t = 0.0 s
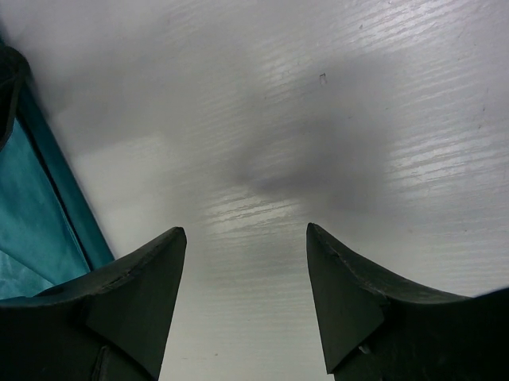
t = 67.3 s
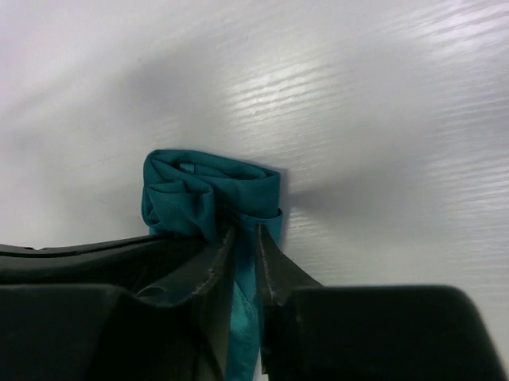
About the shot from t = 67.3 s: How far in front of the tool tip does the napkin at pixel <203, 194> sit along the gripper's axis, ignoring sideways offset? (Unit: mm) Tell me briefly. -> 21 millimeters ahead.
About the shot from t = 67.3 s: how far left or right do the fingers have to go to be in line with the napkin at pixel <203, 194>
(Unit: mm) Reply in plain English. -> 22 millimeters left to line up with the napkin at pixel <203, 194>.
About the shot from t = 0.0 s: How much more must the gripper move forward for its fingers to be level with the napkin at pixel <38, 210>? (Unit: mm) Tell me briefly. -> Around 55 millimeters forward.
